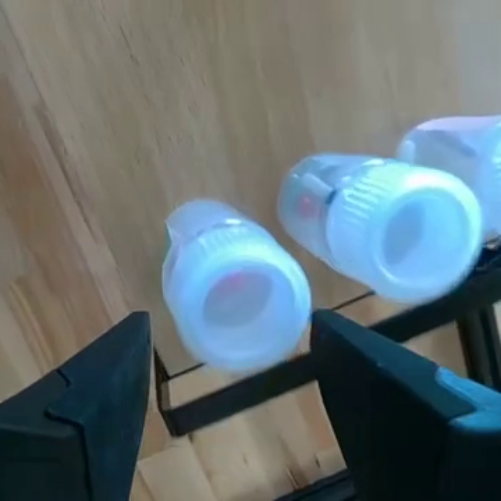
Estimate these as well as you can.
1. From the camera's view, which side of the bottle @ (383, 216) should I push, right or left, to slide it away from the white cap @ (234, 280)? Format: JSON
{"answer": "left"}
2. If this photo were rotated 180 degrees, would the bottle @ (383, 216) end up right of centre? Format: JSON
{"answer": "no"}
